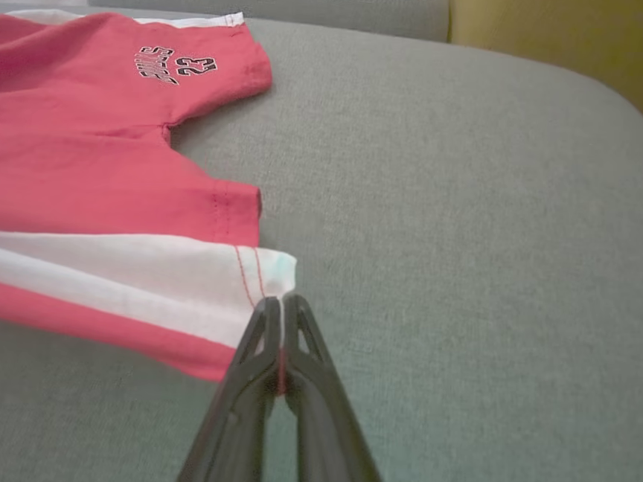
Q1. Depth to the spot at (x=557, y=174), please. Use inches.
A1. 12.4 in

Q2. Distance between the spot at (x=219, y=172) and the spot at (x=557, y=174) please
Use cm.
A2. 26.2 cm

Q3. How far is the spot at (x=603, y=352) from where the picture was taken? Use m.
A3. 0.223 m

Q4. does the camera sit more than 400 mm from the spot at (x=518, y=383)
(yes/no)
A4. no

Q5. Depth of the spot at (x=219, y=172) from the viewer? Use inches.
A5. 9.9 in

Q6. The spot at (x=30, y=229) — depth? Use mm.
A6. 168 mm

